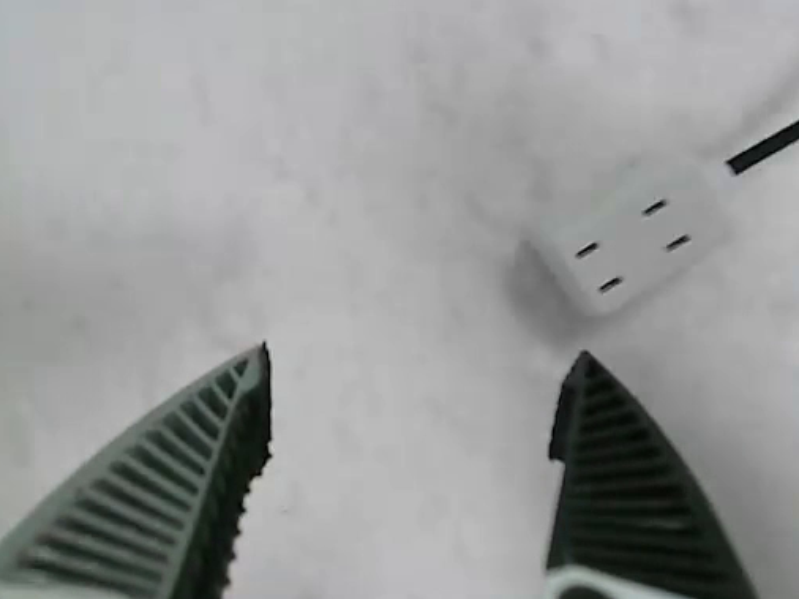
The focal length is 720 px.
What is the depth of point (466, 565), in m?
0.222
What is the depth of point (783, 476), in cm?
21.1
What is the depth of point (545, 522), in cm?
21.7
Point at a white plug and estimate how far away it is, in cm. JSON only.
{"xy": [651, 220], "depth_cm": 20.4}
